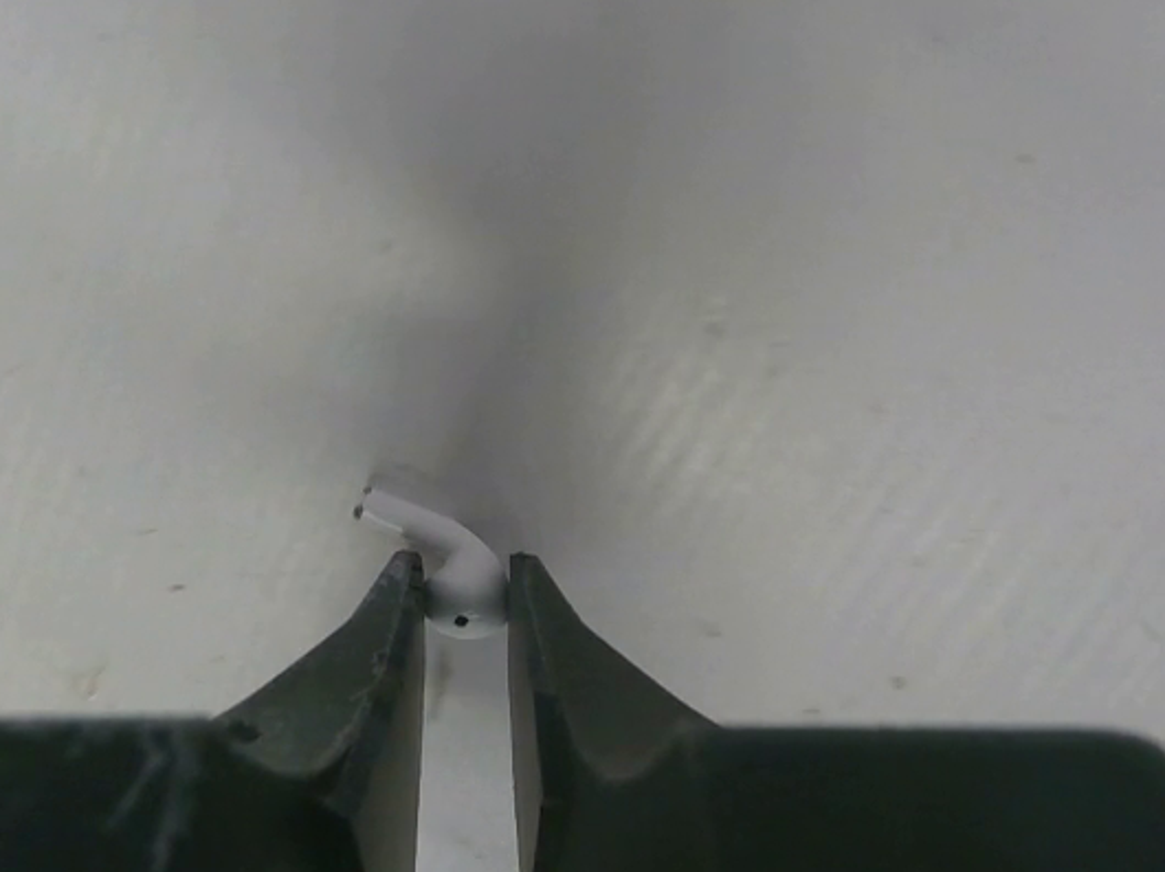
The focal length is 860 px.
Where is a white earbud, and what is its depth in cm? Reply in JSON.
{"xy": [462, 589], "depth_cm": 14.5}
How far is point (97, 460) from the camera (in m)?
0.15
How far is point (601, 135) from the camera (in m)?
0.13
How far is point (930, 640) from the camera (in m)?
0.16
